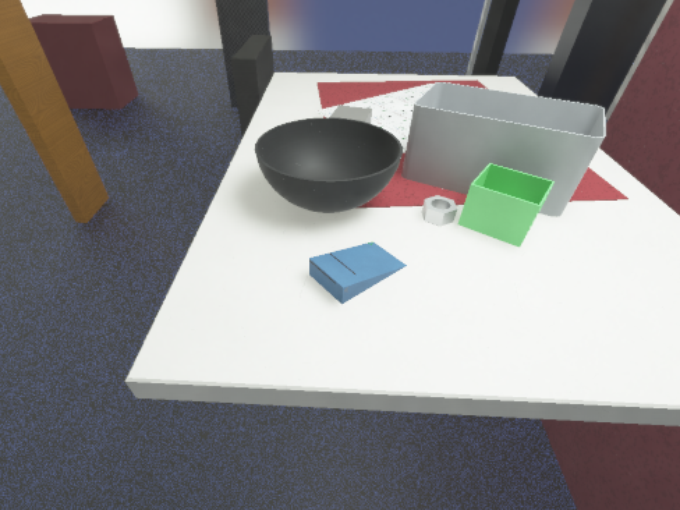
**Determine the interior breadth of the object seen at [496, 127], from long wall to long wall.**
Around 9.9 cm

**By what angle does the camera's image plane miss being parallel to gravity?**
Around 40 deg

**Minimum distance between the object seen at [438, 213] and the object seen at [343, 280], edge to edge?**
Around 7.0 cm

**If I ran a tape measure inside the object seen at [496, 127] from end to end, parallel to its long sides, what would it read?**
Around 18.7 cm

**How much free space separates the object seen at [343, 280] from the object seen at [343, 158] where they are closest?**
Around 4.2 cm

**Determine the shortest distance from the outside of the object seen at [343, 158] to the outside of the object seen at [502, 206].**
Around 7.4 cm

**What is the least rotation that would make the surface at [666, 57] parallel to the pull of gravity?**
Around 0 deg

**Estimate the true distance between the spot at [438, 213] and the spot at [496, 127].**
Around 10.7 cm

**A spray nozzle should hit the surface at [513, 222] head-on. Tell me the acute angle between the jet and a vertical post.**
Around 90 deg

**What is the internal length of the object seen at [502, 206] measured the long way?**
Around 6.2 cm

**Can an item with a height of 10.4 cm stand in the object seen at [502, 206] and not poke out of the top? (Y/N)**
N

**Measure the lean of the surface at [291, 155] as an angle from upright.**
Around 33 deg

